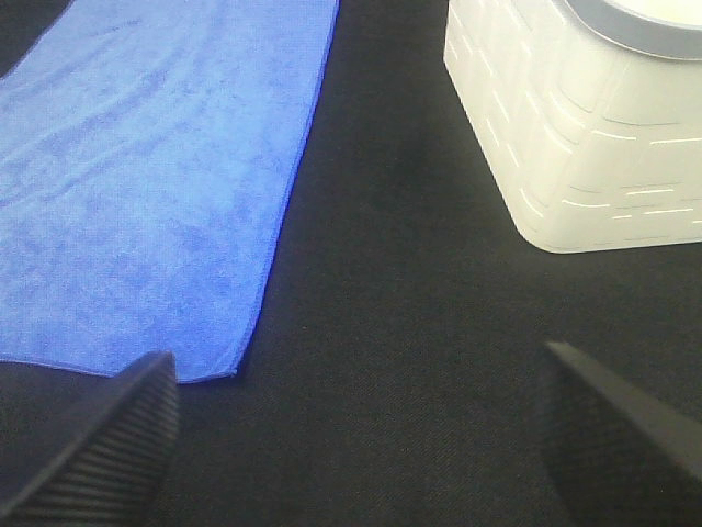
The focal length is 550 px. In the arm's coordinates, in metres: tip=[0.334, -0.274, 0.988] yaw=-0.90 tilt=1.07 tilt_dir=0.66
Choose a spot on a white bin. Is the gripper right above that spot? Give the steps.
White bin: pixel (581, 132)
Spot straight below the gripper: below the image
Error right in the image ~ 0.152 m
Error up in the image ~ 0.221 m
Image right, in the arm's axes = (cos(yaw), sin(yaw)) = (cos(-0.90), sin(-0.90)) = (0.622, -0.783)
Image up, in the arm's axes = (-sin(yaw), cos(yaw)) = (0.783, 0.622)
Move = error right * image right + error up * image up = 0.152 * (0.622, -0.783) + 0.221 * (0.783, 0.622) = (0.268, 0.018) m
Target = tip + move = (0.334, -0.274) + (0.268, 0.018) = (0.602, -0.256) m
Length of the move = sqrt(0.268**2 + 0.018**2) = 0.269 m
Lined up (within 0.02 m)? 0.269 >= 0.02, so no
